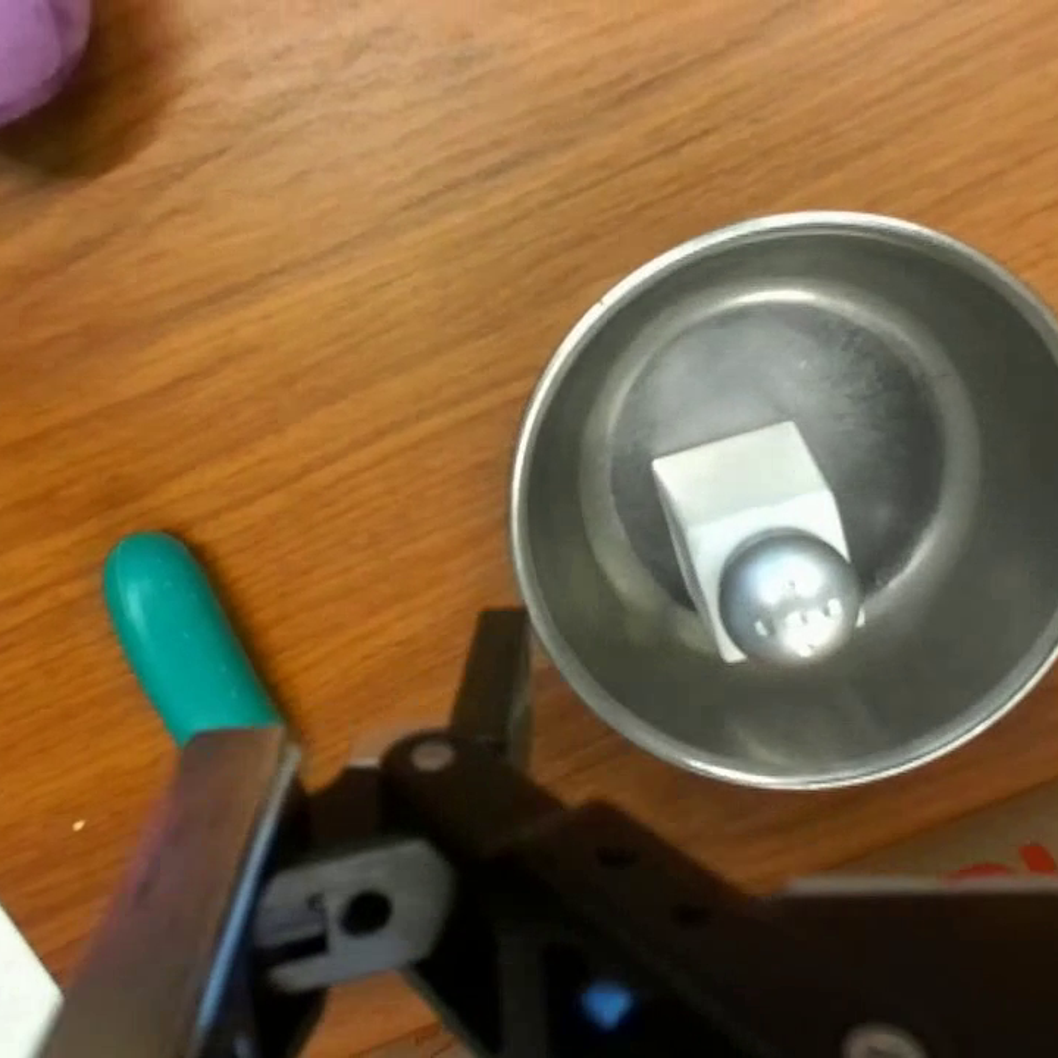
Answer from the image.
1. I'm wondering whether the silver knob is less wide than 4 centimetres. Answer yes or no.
Yes
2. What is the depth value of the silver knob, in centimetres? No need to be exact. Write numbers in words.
Twenty-two centimetres
